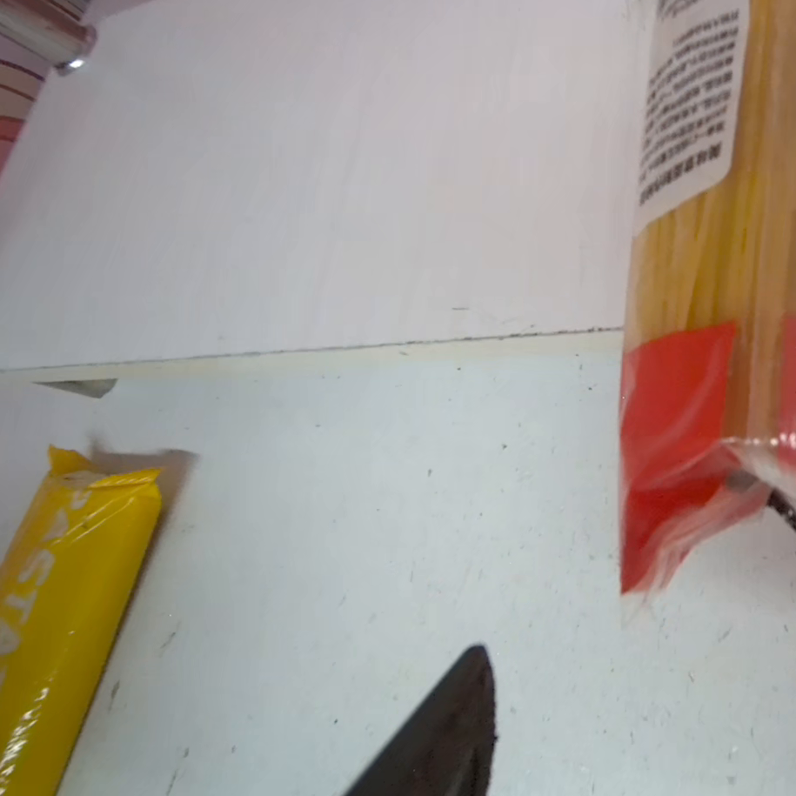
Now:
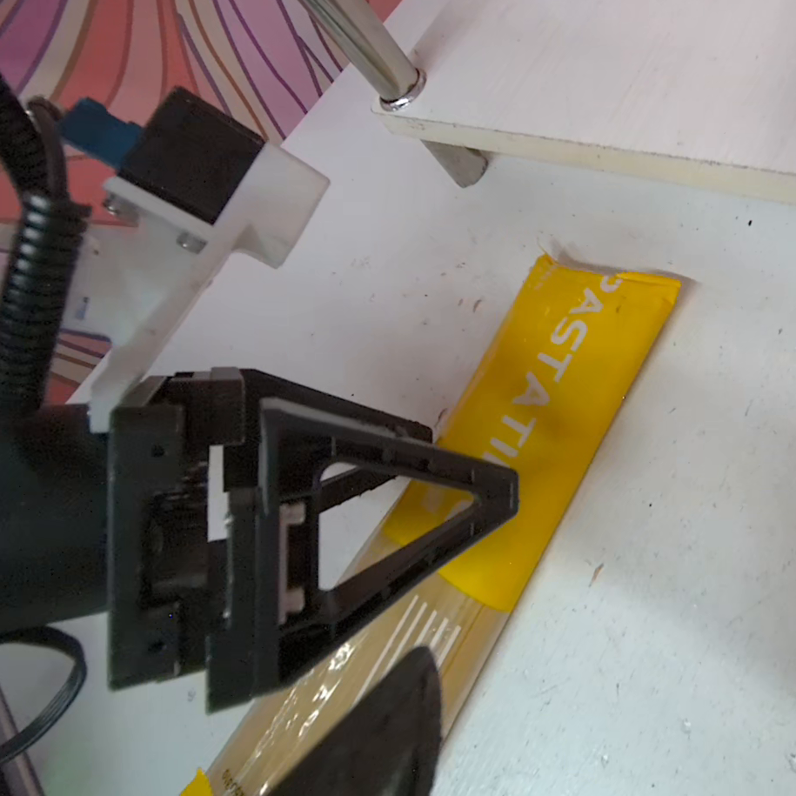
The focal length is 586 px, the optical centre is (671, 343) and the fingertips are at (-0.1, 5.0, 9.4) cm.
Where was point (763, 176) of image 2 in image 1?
[302, 355]
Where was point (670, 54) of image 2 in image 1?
[208, 225]
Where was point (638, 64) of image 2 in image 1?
[179, 245]
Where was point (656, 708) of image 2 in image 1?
out of view
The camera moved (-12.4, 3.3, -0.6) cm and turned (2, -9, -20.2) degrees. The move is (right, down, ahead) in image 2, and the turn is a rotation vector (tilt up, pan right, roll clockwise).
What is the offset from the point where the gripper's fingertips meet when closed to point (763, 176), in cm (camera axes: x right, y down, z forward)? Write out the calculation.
Same point in image 1: (302, 355)
Lens distortion: small
With the camera's turn undone = (302, 355) rotated by (-2, 9, 20.2) degrees = (432, 271)
Shift in x = 432 - 763 = -331 px
Pixels from centre = 432 - 671 = -239 px
Depth = (focal length · move right - pixels from centre · move ahead) / shift = (586 · (-12.4) - (-239) · (-0.6)) / (-331) = (-7266.4 - 143.4) / (-331) = -7409.8 / (-331) = 22.4 cm
Right of the camera ≈ 3.5 cm
Down from the camera ≈ -6.0 cm
Offset = (right, down, depth) - fingertips = (3.5, -6.0, 22.4) - (-0.1, 5.0, 9.4) = (3.6, -11.0, 13.0) cm
Between the fingers? no
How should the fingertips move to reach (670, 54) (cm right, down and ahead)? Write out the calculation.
Same point in image 1: (208, 225)
Lens distortion: small
With the camera's turn undone = (208, 225) rotated by (-2, 9, 20.2) degrees = (400, 134)
Shift in x = 400 - 670 = -270 px
Pixels from centre = 400 - 671 = -271 px
Depth = (focal length · move right - pixels from centre · move ahead) / shift = (586 · (-12.4) - (-271) · (-0.6)) / (-270) = (-7266.4 - 162.6) / (-270) = -7429 / (-270) = 27.5 cm
Right of the camera ≈ -0.1 cm
Down from the camera ≈ -12.7 cm
Offset = (right, down, depth) - fingertips = (-0.1, -12.7, 27.5) - (-0.1, 5.0, 9.4) = (0.0, -17.7, 18.1) cm
Between the fingers? no
